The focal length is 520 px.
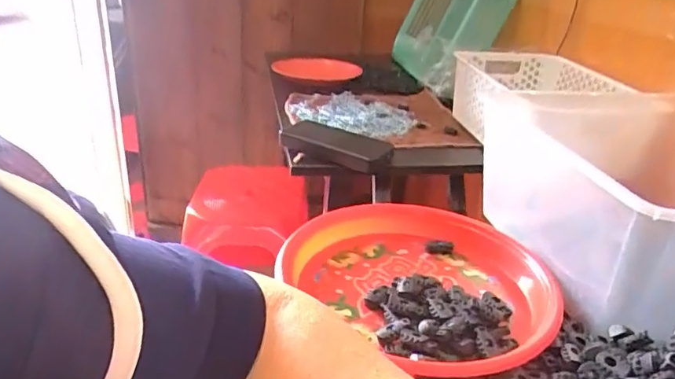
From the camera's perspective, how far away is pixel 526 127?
1.787 ft

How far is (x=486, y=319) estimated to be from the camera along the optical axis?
41.4cm

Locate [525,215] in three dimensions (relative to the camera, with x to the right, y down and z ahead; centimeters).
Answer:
(22.2, 3.0, 61.7)

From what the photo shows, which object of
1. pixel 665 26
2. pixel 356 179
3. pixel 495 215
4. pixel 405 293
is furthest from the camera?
pixel 665 26

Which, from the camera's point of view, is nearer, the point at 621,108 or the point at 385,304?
the point at 385,304

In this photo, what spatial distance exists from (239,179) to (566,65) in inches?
36.78

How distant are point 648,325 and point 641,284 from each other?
3.3 centimetres

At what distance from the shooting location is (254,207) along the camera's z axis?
5.060 feet

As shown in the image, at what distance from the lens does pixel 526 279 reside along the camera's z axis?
493mm

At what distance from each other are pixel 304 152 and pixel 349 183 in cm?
8.3

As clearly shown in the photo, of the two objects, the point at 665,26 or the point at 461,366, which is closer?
the point at 461,366

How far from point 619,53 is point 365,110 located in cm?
46.5

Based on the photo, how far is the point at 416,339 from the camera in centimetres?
38.6

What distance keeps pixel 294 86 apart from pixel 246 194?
0.55m

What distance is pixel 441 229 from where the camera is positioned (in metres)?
0.55

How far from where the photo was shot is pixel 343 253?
520 mm

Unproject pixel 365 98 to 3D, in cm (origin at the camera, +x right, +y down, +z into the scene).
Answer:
(5.5, -18.1, 103.7)

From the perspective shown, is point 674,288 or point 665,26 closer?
point 674,288

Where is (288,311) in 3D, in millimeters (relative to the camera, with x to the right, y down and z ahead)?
(-23, 57, 244)

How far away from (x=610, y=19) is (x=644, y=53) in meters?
0.11

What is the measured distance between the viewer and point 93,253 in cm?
19.5

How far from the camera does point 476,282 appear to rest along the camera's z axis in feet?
1.62

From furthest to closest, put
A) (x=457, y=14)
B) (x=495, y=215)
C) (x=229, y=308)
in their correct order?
(x=457, y=14)
(x=495, y=215)
(x=229, y=308)
